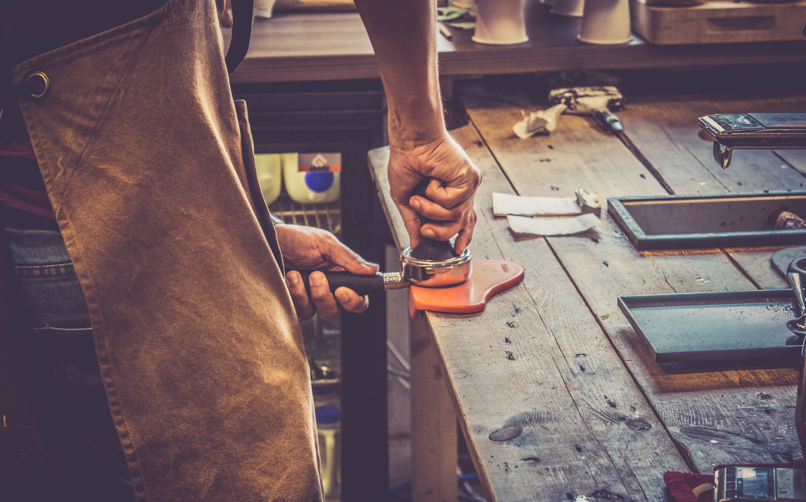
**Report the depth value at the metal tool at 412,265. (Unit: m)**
It's about 0.996 m away.

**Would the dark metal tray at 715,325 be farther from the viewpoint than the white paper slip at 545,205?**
nope

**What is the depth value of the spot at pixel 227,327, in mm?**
Around 856 mm.

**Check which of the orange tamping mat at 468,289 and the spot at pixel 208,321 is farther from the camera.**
The orange tamping mat at 468,289, it's more distant.

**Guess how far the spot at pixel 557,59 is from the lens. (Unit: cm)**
The depth is 146.3 cm.

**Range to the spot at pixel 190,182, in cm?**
That's 84.3 cm.

